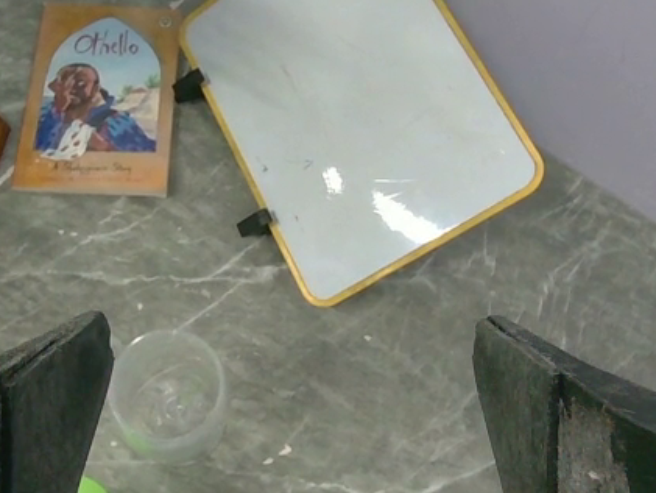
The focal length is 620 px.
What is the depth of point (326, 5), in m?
0.513
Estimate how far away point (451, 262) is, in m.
0.561
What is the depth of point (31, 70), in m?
0.557
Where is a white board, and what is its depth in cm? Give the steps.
Location: (377, 142)
Edge pixels: (241, 165), (459, 31)
Span in pixels = √((459 - 241)² + (165 - 31)²) = 256 px
Physical span ≈ 20.8 cm
Depth = focal length · physical span / span in pixels = 620 · 20.8 / 256 = 50.4 cm
